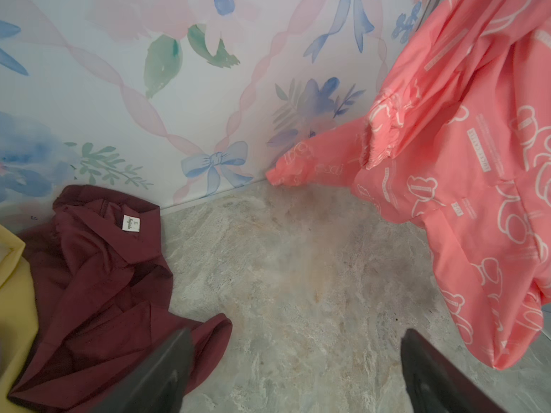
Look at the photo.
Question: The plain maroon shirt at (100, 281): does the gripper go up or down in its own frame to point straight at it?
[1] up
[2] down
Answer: 2

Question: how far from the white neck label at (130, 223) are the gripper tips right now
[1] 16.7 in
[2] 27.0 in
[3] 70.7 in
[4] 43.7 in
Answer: 1

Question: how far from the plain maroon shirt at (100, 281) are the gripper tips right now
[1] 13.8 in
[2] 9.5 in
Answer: 1

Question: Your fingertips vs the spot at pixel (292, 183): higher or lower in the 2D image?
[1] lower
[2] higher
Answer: 1

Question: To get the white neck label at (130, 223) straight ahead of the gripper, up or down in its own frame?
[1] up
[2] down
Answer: 2

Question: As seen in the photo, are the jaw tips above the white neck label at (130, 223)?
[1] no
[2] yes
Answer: 1

